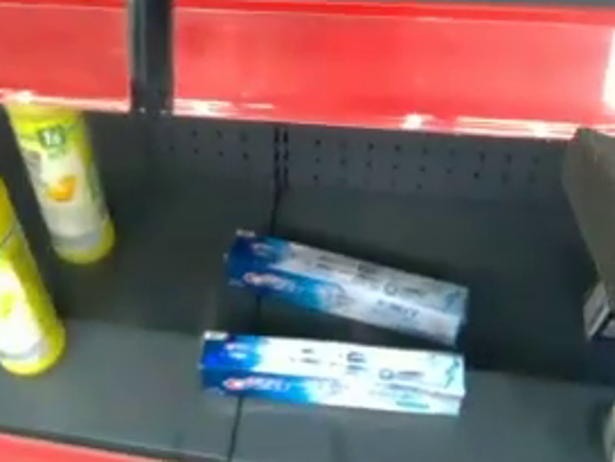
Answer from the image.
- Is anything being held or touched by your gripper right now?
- No, the gripper isn't visibly holding or touching anything.
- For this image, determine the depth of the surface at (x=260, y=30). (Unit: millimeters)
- 228 mm
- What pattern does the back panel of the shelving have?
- Rows of small holes
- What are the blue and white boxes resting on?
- A dark shelf
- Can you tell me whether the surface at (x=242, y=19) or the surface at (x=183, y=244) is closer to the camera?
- The surface at (x=242, y=19)
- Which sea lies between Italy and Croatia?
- The Adriatic Sea lies between Italy and Croatia.
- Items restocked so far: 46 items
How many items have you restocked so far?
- I have restocked 46 items so far.
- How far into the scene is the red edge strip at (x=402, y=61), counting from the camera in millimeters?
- 229 mm
